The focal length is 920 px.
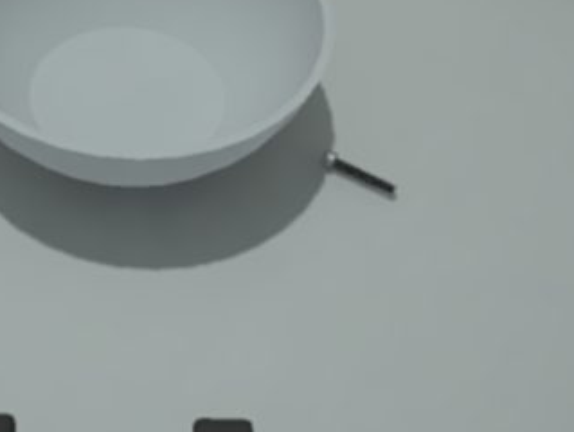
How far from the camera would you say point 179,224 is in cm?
28.6

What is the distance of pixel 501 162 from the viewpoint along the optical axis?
32.6cm

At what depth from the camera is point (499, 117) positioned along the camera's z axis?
33.9 centimetres

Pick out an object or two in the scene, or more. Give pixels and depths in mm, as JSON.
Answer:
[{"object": "bolt", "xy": [357, 173], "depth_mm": 306}]

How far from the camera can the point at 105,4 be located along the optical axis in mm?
326
